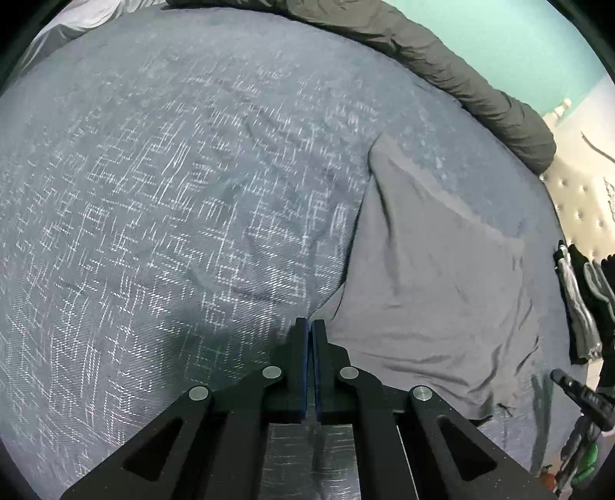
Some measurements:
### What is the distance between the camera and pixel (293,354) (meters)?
0.090

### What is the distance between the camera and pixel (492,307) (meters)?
0.201

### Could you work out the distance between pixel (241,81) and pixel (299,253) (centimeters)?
19.9

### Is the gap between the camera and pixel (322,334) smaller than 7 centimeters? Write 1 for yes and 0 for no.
0

